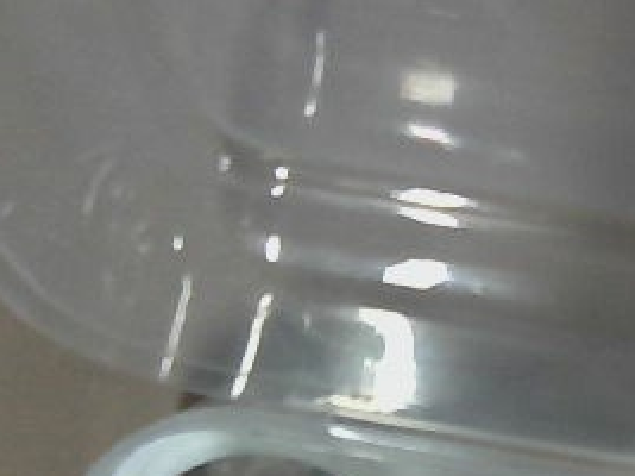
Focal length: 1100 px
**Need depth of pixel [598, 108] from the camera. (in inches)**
6.6 in

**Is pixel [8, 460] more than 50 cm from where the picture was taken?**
no

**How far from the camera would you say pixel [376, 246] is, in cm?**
17.7 cm

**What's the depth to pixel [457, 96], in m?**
0.171 m

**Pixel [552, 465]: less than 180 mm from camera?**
yes

